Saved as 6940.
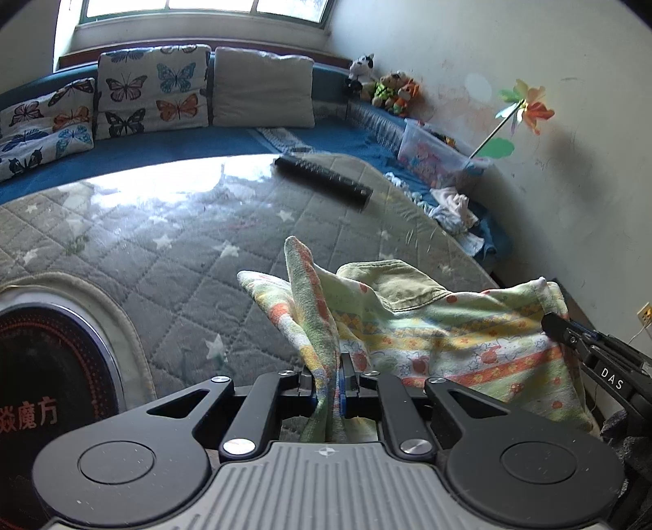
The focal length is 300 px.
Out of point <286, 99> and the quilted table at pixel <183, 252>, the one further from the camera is point <286, 99>.
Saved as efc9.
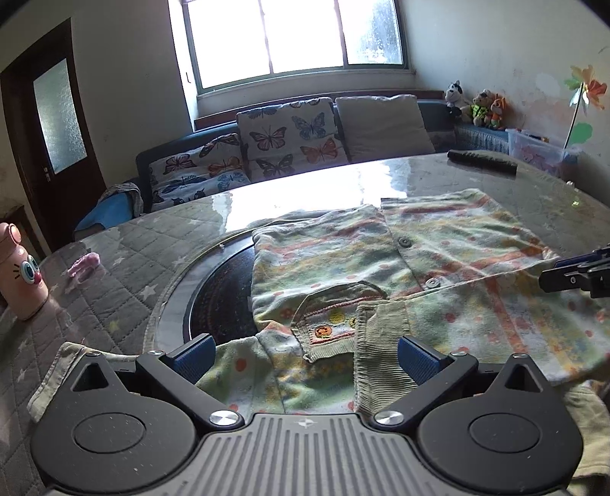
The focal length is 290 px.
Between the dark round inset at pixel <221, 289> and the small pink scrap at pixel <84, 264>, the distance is 27.7cm.
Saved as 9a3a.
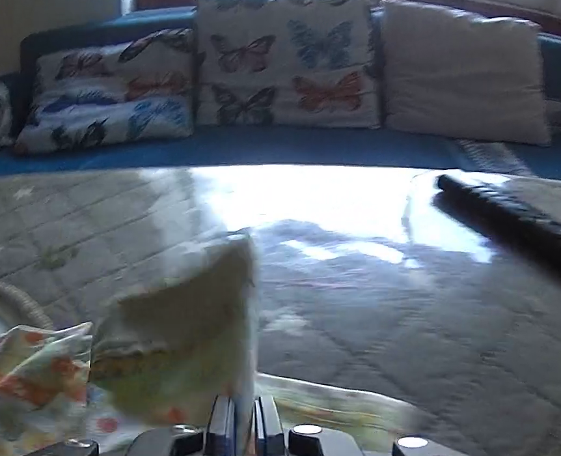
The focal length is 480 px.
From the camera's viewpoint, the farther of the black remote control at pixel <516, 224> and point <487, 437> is the black remote control at pixel <516, 224>.
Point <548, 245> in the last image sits 35.0cm from the camera.
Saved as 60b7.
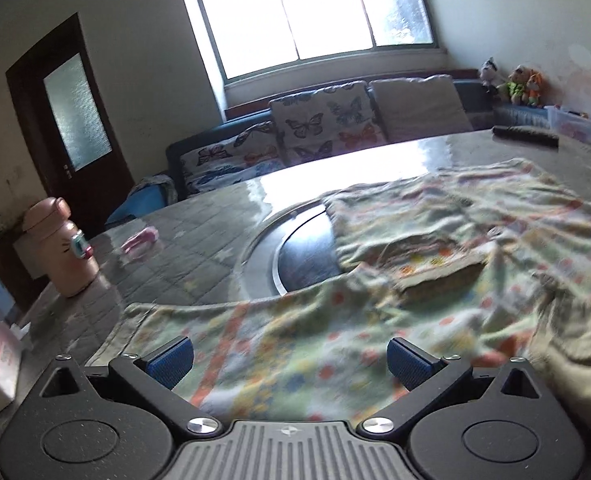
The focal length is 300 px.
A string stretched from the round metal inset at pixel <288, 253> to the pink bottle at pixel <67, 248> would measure 32.7cm.
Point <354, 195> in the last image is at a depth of 38.9cm.
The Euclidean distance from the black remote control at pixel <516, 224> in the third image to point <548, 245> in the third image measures 3.5cm.
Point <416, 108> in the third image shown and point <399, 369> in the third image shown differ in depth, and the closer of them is point <399, 369> in the third image shown.
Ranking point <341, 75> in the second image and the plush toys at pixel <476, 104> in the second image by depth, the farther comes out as point <341, 75> in the second image.
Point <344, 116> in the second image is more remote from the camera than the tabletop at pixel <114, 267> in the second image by 124.2cm.
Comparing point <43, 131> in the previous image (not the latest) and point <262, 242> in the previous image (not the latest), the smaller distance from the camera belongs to point <262, 242> in the previous image (not the latest).
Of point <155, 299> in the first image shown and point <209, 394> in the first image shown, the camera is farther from point <155, 299> in the first image shown.
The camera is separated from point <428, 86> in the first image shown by 142.8cm.
